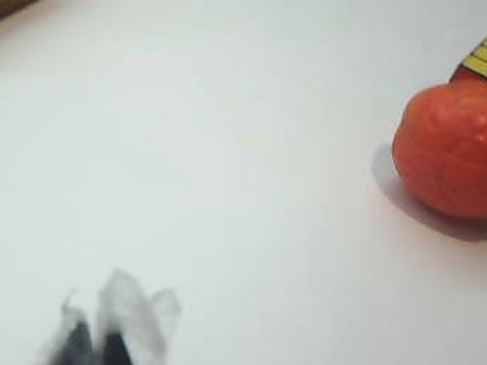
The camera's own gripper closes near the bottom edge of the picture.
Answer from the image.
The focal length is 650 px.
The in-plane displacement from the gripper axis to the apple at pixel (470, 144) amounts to 15.8 centimetres right and 9.8 centimetres down.
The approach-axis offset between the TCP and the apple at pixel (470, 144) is 20.2 centimetres.
